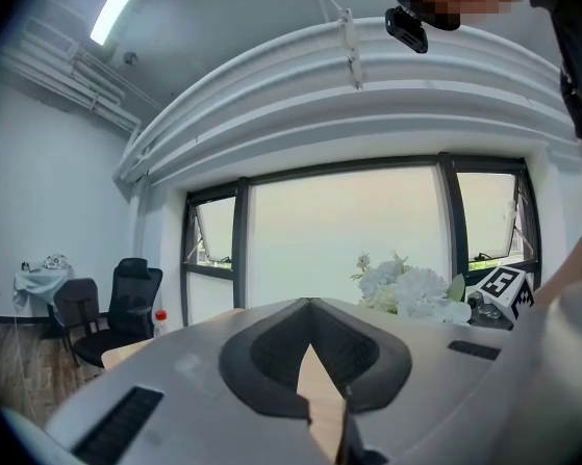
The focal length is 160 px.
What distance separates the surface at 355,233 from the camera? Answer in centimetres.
It's roughly 103.0 centimetres from the lens.

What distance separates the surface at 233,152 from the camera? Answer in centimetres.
It's roughly 111.3 centimetres from the lens.

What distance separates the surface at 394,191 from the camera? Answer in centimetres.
It's roughly 94.1 centimetres from the lens.

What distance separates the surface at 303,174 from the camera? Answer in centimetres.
It's roughly 117.6 centimetres from the lens.

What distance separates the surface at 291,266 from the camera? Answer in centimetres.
It's roughly 119.3 centimetres from the lens.

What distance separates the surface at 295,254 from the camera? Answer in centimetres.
It's roughly 118.8 centimetres from the lens.

